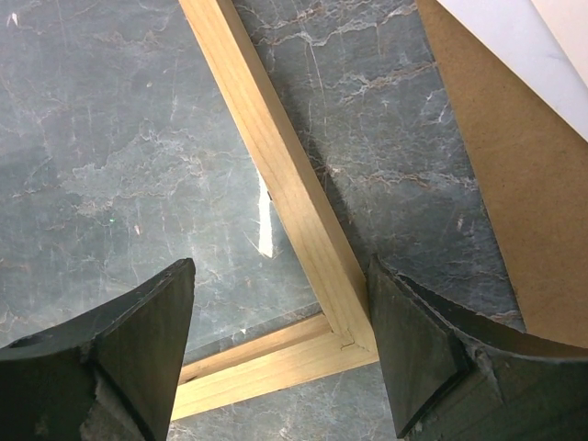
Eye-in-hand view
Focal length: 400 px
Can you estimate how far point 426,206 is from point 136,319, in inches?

4.0in.

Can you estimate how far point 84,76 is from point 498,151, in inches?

8.3in.

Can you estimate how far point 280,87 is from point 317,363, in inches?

4.4in.

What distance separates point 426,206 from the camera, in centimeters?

14.3cm.

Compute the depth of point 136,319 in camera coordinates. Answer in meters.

0.089m.

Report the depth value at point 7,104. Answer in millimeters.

251mm.

